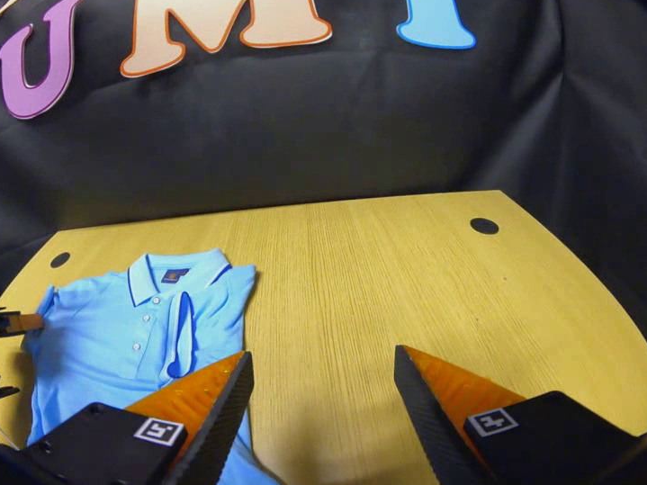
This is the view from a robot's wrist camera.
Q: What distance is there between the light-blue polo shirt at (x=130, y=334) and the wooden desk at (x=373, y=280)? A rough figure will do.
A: My estimate is 31 centimetres.
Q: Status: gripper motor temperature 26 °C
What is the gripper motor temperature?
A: 26 °C
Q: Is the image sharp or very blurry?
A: Fairly sharp
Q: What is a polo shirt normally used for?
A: Wearing on the upper body
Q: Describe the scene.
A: A light blue polo shirt lies on the left side of a wooden table, with a gripper's two orange and black fingers in the foreground. Behind the table hangs a black cloth with colorful cut-out letters on it. Part of another dark device reaches in at the left edge.
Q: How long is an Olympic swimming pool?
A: 50 metres
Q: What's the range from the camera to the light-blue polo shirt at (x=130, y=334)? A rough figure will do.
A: 27 centimetres from the camera.
